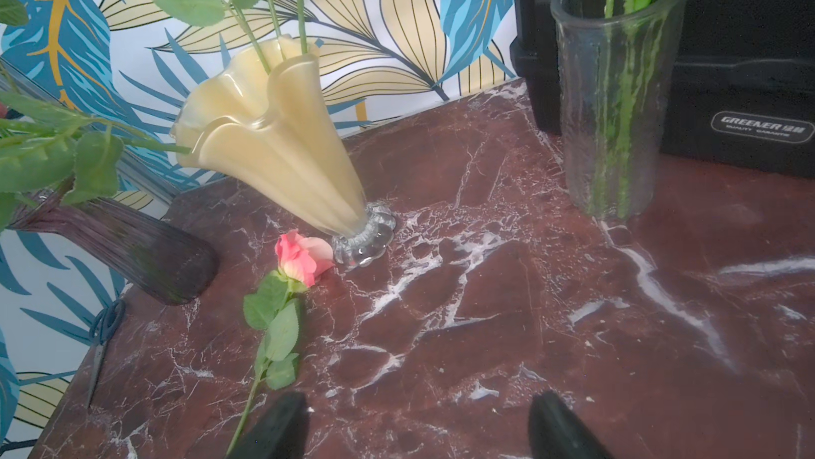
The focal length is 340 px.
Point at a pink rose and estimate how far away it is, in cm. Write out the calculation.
Position in the image: (305, 254)
Endpoints: (277, 242), (326, 269)
Size in the image = √((326 - 277)² + (269 - 242)²) = 56 px
Actual size ≈ 6.8 cm
Distance from the camera = focal length × actual size / size in the image = 340 × 6.8 / 56 = 41.3 cm
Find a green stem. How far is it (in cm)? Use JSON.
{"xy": [258, 379], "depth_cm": 38.6}
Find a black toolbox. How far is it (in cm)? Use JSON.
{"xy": [789, 87], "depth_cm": 23.6}
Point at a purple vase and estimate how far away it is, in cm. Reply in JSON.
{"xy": [158, 256], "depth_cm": 47.6}
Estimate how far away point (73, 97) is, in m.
0.61
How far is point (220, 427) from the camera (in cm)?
38.1
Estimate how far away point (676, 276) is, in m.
0.29
